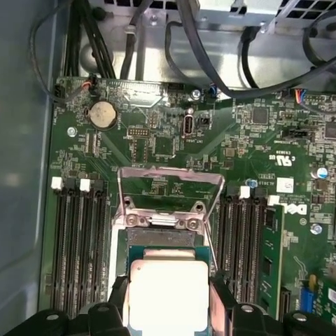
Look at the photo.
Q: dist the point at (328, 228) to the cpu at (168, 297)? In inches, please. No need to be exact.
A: Around 6 in.
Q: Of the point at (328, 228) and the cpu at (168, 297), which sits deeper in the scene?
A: The point at (328, 228).
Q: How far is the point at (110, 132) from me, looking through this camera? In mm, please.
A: Around 216 mm.
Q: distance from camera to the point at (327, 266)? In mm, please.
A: Around 222 mm.
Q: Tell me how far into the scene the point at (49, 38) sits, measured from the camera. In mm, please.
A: Around 203 mm.
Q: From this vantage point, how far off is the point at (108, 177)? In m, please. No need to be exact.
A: Around 0.21 m.
